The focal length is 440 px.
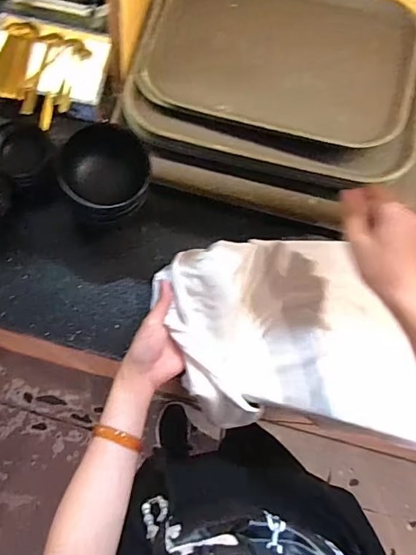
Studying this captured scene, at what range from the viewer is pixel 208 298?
52.1cm

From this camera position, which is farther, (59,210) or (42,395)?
(42,395)

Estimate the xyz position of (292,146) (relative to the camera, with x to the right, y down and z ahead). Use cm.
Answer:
(10.5, -17.3, 61.4)

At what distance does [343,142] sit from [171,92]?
23.3 centimetres

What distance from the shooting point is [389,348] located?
57.6 cm

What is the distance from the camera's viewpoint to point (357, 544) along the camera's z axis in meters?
0.487

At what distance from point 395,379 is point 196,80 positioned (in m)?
0.456

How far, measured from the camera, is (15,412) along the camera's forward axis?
120.9 cm

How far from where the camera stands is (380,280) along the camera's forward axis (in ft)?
1.554

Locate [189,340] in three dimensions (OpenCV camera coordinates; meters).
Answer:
(-0.027, 0.077, 0.528)

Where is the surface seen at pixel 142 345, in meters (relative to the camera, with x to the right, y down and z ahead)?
(-0.082, 0.082, 0.511)

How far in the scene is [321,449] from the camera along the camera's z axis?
134.0cm

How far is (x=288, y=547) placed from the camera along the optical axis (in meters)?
0.420

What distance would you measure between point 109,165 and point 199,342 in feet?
0.807

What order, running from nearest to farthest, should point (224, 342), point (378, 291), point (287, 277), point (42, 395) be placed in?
point (378, 291)
point (224, 342)
point (287, 277)
point (42, 395)

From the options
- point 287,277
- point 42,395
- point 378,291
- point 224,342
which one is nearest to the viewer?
point 378,291

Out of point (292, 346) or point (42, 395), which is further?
point (42, 395)

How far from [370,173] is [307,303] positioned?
0.186 m

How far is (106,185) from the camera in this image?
547mm

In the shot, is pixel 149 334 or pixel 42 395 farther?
pixel 42 395

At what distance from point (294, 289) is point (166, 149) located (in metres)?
0.254

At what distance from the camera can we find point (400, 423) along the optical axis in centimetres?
54.6

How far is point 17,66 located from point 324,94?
1.381 feet
